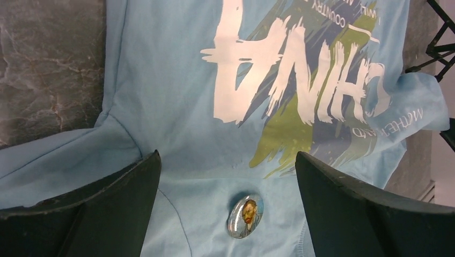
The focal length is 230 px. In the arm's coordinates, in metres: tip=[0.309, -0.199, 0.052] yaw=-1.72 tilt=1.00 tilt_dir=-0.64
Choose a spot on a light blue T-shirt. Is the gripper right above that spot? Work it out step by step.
Light blue T-shirt: pixel (250, 81)
Where the gripper would land: (198, 151)
Gap right in the picture ≈ 0.052 m
Gap up in the picture ≈ 0.058 m
Picture right, in the arm's axes = (cos(yaw), sin(yaw)) = (cos(-1.72), sin(-1.72)) = (-0.149, -0.989)
Picture up, in the arm's axes = (-sin(yaw), cos(yaw)) = (0.989, -0.149)
Move = gap right · picture right + gap up · picture up = 0.052 · (-0.149, -0.989) + 0.058 · (0.989, -0.149) = (0.050, -0.060) m
New position = tip + move = (0.309, -0.199) + (0.050, -0.060) = (0.359, -0.259) m
Distance to move = √(0.050² + (-0.060)²) = 0.078 m
Lined up (within 0.02 m)? 0.078 ≥ 0.02, so no
